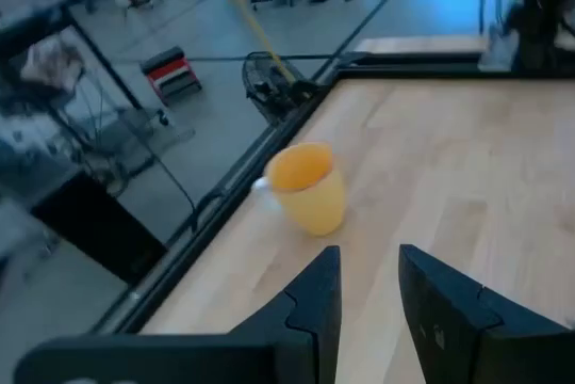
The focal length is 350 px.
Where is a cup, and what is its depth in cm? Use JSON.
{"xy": [302, 163], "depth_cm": 43.6}
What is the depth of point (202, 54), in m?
3.958
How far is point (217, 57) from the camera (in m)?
3.774
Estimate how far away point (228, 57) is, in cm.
368.2
